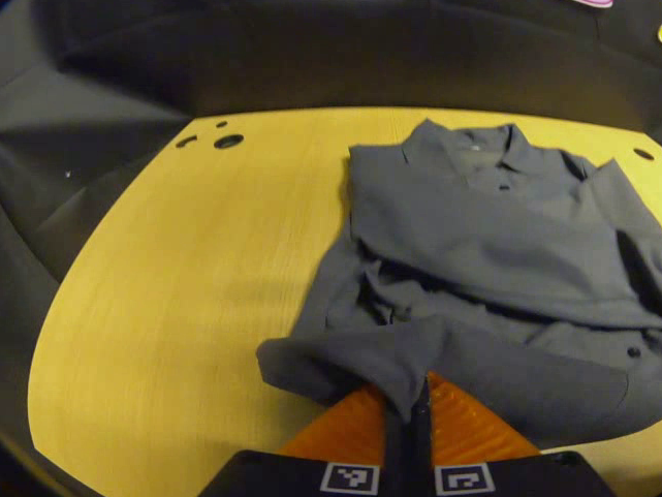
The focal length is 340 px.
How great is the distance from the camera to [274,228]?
1.114 feet

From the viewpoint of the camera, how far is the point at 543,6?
0.304m

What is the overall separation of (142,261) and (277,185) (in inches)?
7.60

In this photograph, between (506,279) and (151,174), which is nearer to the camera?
(506,279)

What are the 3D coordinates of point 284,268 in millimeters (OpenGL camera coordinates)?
(-43, -20, -300)

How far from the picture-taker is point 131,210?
0.390 metres

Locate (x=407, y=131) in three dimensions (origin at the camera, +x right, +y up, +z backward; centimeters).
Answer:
(11.8, 21.6, -49.4)

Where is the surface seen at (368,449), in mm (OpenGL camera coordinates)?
(7, -69, -83)

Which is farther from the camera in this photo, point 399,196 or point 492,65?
point 492,65

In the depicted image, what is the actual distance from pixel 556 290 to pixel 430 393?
6.18 inches

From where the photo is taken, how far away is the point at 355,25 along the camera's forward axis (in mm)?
411

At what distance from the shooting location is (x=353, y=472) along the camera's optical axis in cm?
6.7

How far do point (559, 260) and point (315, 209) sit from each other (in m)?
0.250

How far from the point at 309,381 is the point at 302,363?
1.3cm

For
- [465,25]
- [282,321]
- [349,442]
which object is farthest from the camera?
[465,25]

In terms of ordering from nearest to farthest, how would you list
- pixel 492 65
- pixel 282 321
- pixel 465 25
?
pixel 282 321
pixel 465 25
pixel 492 65

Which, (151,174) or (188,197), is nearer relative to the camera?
(188,197)

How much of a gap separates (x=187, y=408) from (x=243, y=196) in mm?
273

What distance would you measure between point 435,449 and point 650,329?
0.253 meters

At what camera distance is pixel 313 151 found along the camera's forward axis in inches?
18.11

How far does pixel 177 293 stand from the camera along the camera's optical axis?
28.6 centimetres

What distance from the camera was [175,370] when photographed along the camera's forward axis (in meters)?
0.229

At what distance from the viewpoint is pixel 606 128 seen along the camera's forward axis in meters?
0.502
